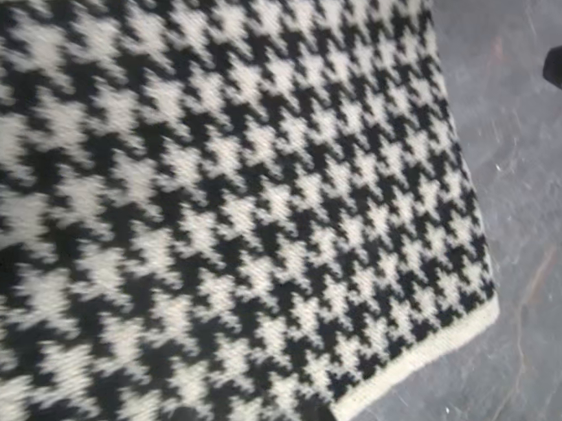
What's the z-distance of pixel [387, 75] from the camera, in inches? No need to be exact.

Maybe 10 in.

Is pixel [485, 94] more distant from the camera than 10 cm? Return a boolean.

true

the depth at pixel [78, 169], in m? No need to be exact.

I'd say 0.16 m.

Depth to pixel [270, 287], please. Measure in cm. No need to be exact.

Somewhere near 21 cm.

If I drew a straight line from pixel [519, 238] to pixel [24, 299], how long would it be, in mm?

~356 mm

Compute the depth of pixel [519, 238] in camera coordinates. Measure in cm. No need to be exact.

Close to 37 cm.

